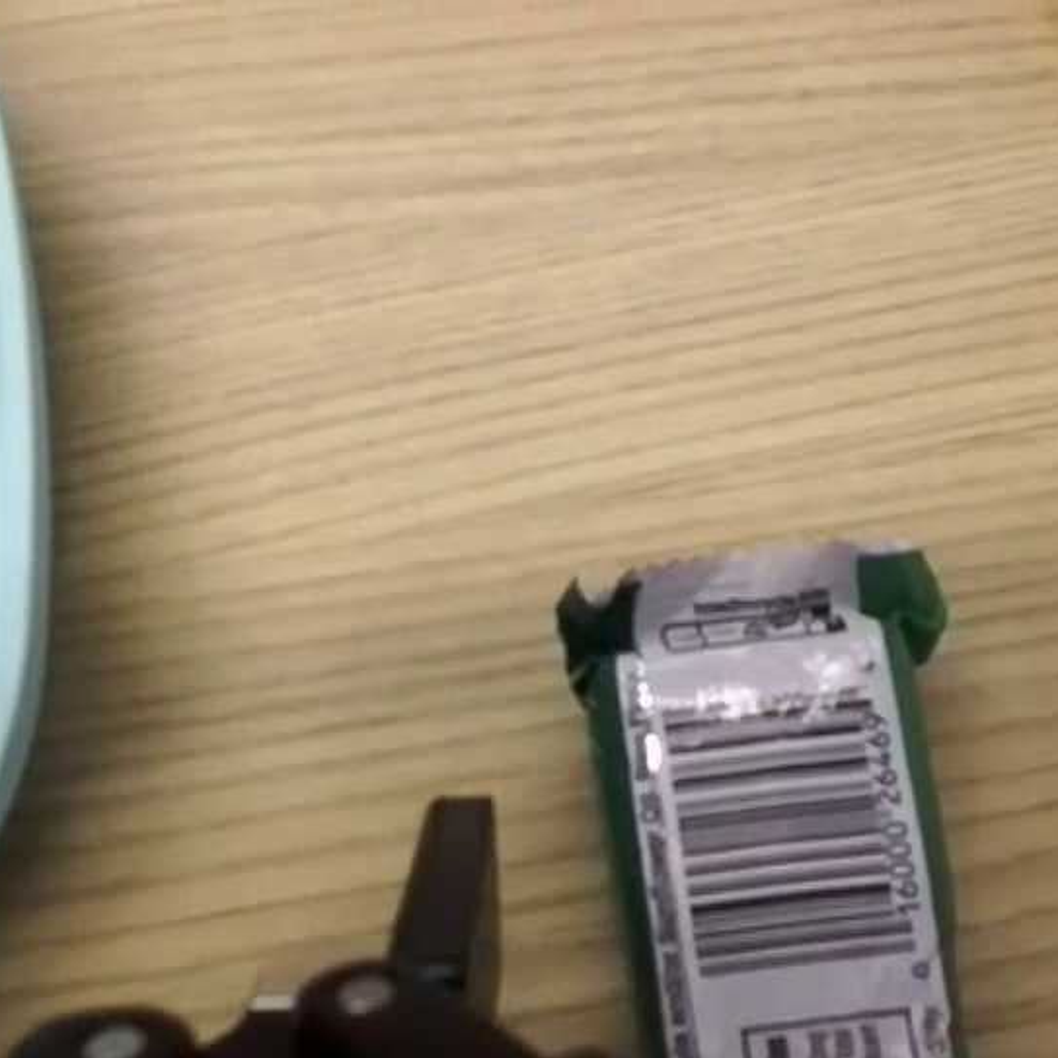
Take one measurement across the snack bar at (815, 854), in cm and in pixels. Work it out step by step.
Real size: about 3.9 cm
Edge pixels: (614, 879), (941, 840)
Apparent size = sqrt((941 - 614)^2 + (879 - 840)^2) = 329 px
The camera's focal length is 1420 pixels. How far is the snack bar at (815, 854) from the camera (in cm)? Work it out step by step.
Depth = focal length * real size / apparent size = 1420 * 3.9 / 329 = 16.8 cm
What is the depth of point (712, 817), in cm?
16.6
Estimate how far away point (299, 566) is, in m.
0.20
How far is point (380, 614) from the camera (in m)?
0.20
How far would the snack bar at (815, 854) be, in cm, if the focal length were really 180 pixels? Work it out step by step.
Depth = focal length * real size / apparent size = 180 * 3.9 / 329 = 2.1 cm
